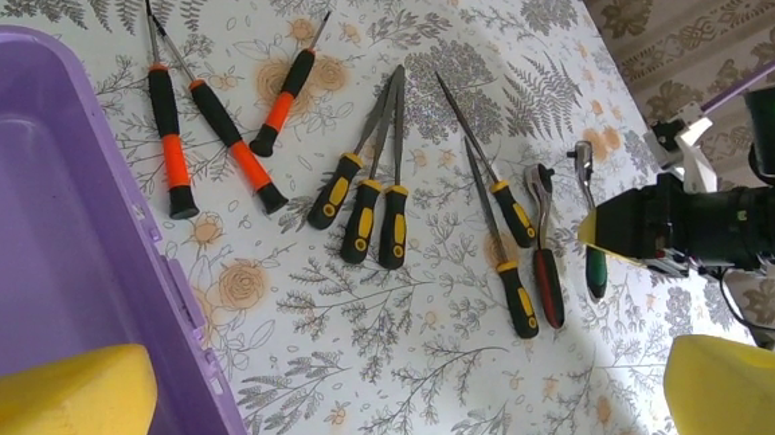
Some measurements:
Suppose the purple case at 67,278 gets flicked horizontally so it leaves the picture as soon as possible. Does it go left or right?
Left.
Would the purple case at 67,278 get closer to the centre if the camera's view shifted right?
No.
